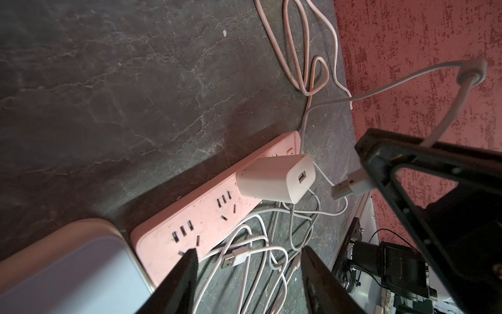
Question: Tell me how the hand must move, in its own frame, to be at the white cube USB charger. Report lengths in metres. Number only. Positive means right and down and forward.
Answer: +0.021, -0.010, +0.052

